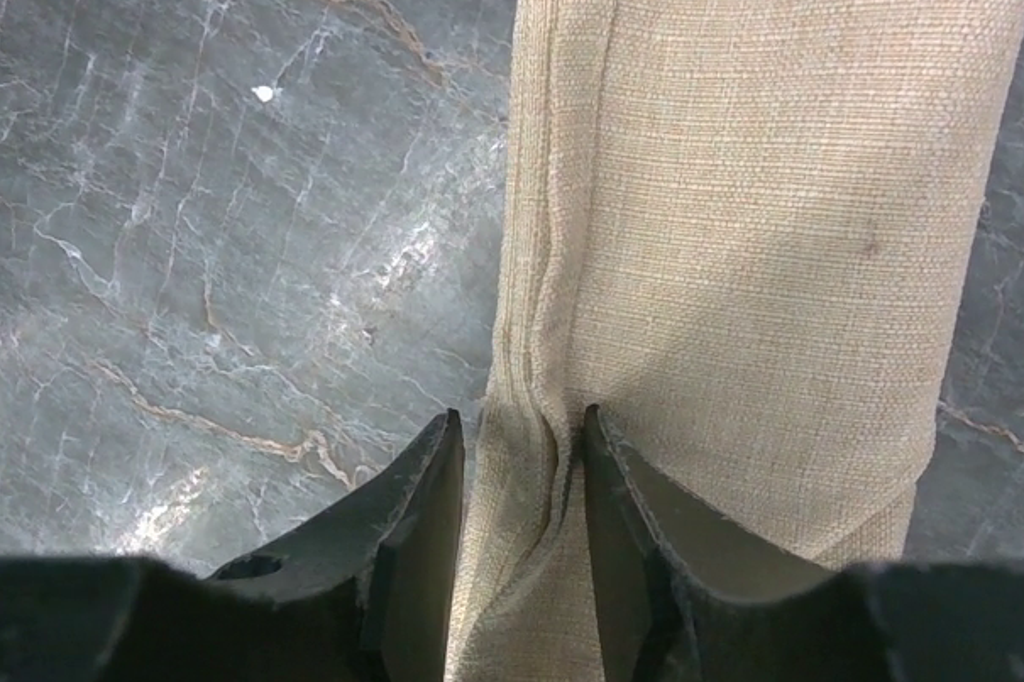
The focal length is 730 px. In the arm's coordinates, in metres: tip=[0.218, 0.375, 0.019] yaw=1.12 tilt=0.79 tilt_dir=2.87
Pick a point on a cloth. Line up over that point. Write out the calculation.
Cloth: at (760, 77)
Where the gripper would land: (523, 428)
Gap right in the image: about 0.044 m
Gap up in the image: about 0.066 m
Image right, in the arm's axes = (cos(yaw), sin(yaw)) = (cos(1.12), sin(1.12)) = (0.436, 0.900)
Image up, in the arm's axes = (-sin(yaw), cos(yaw)) = (-0.900, 0.436)
Move = gap right * image right + gap up * image up = 0.044 * (0.436, 0.900) + 0.066 * (-0.900, 0.436) = (-0.040, 0.068) m
Target = tip + move = (0.218, 0.375) + (-0.040, 0.068) = (0.178, 0.443) m
Distance to move = sqrt((-0.040)^2 + 0.068^2) = 0.079 m
Lined up to begin with (within 0.02 m)? 0.079 >= 0.02, so no
